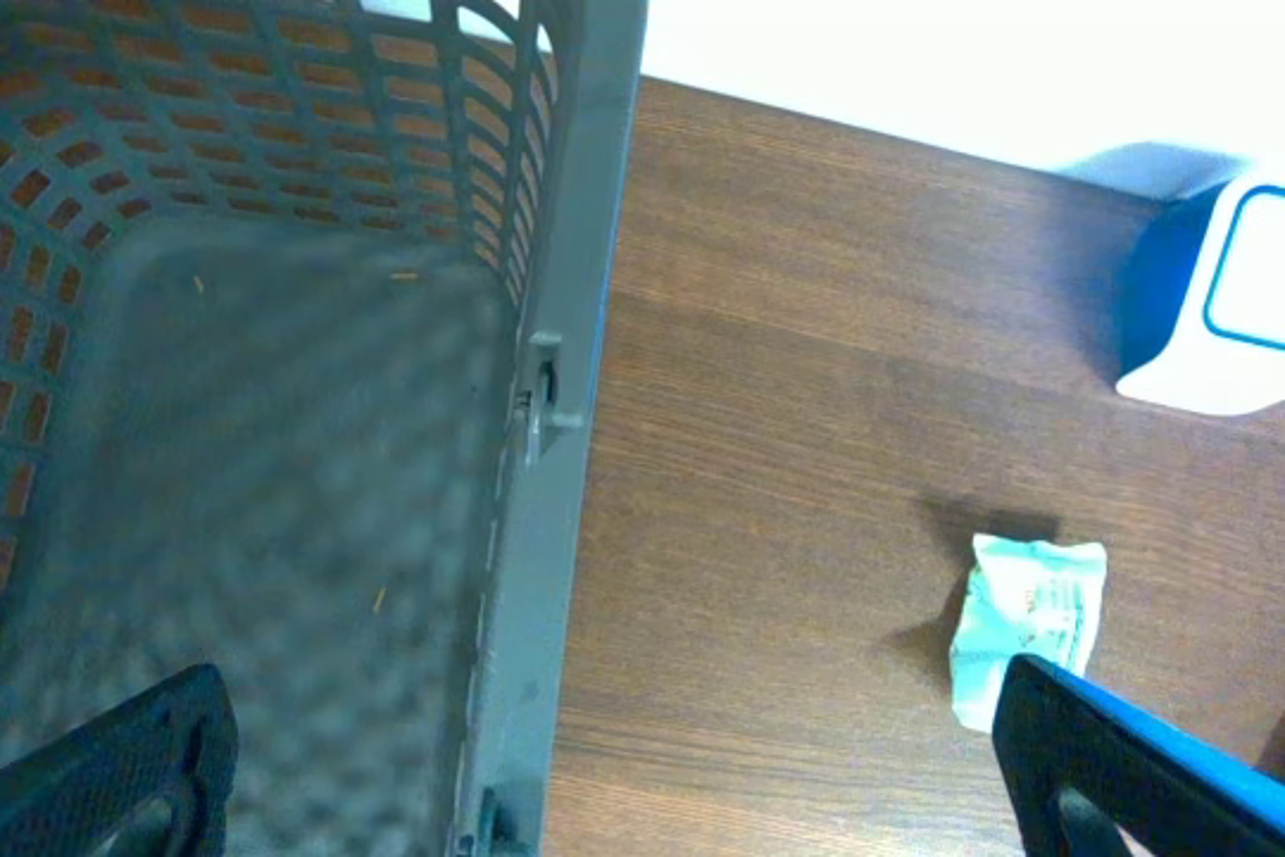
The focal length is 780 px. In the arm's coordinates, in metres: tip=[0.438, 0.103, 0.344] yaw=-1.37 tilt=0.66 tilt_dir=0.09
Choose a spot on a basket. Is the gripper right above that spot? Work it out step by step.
Basket: pixel (241, 213)
Spot straight below the gripper: (565, 611)
Error right in the image ~ -0.188 m
Error up in the image ~ 0.220 m
Image right, in the arm's axes = (cos(yaw), sin(yaw)) = (cos(-1.37), sin(-1.37)) = (0.199, -0.980)
Image up, in the arm's axes = (-sin(yaw), cos(yaw)) = (0.980, 0.199)
Move = error right * image right + error up * image up = -0.188 * (0.199, -0.980) + 0.220 * (0.980, 0.199) = (0.178, 0.228) m
New position = tip + move = (0.438, 0.103) + (0.178, 0.228) = (0.616, 0.331) m
Length of the move = sqrt(0.178**2 + 0.228**2) = 0.289 m
Lined up (within 0.02 m)? 0.289 >= 0.02, so no
